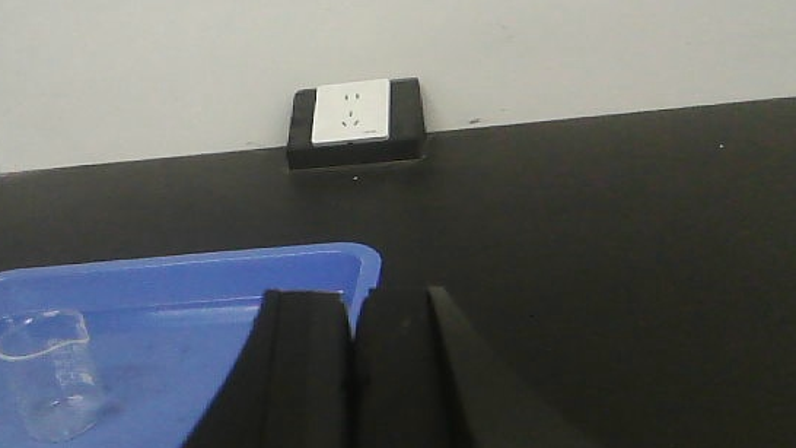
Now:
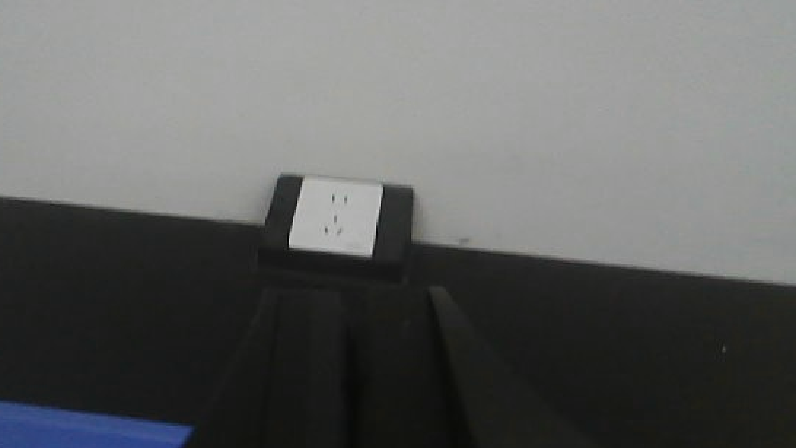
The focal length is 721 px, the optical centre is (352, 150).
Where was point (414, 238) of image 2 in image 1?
[427, 125]
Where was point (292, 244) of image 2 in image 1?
[315, 141]
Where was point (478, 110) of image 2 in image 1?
out of view
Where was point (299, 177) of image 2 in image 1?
[313, 89]
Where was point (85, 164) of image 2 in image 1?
[121, 120]
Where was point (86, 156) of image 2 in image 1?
[122, 113]
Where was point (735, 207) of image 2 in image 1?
[718, 32]
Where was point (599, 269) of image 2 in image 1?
[603, 116]
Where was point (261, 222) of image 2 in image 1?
[287, 142]
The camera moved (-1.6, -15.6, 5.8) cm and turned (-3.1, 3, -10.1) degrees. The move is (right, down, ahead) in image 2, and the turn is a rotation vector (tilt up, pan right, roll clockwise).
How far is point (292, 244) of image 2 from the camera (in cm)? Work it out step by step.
Same point in image 1: (315, 141)
Lens distortion: small
With the camera's turn undone = (315, 141) rotated by (3.1, -3, 10.1) degrees = (283, 92)
Disparity in y = 92 − 244 = -152 px
Pixels from centre = 92 − 150 = -58 px
Depth = (focal length × move down − pixels from centre × move ahead) ÷ disparity = (721 × (-15.6) − (-58) × 5.8) ÷ (-152) = (-11247.6 − (-336.4)) ÷ (-152) = -10911.2 ÷ (-152) = 71.8 cm
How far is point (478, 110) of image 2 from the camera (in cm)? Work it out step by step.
Same point in image 1: out of view, so can't triangulate
Depth ≈ 73.0 cm
